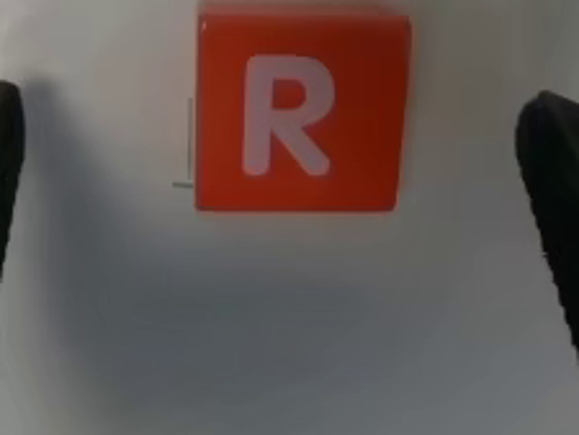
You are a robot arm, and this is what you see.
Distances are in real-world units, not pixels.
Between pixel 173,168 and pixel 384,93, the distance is 1.5 inches.
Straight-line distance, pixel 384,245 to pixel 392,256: 0.1 inches.
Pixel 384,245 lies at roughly 5.6 inches from the camera.
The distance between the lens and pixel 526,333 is 6.0 inches.
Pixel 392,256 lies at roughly 5.7 inches from the camera.
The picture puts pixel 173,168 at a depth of 5.2 inches.
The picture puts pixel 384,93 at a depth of 4.6 inches.
